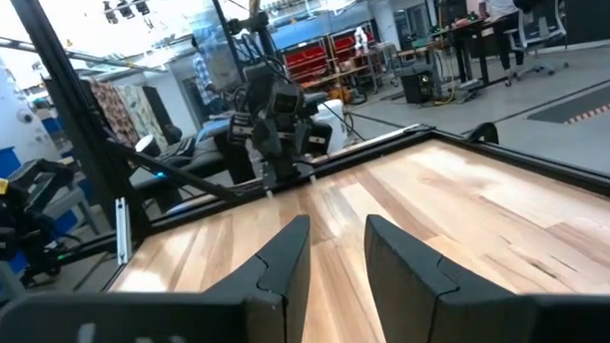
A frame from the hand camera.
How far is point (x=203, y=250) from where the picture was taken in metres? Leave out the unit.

0.560

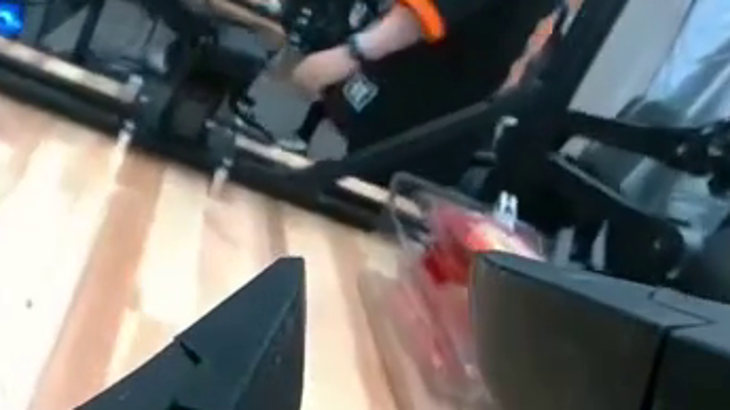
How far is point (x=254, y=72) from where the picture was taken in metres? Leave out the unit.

0.735

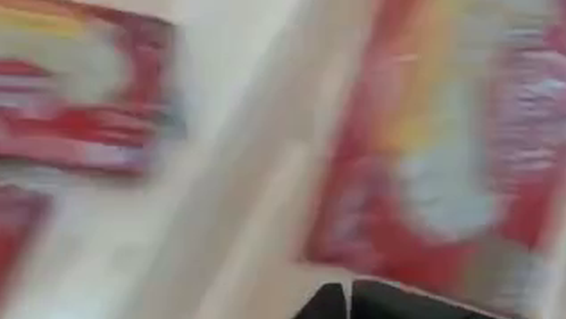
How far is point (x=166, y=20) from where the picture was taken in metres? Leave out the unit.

0.363

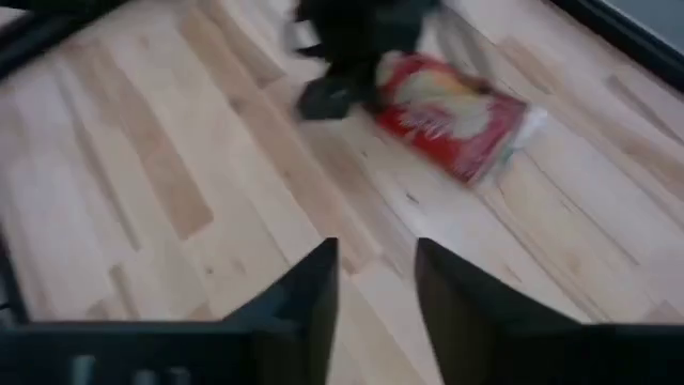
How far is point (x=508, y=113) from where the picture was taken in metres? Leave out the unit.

0.360

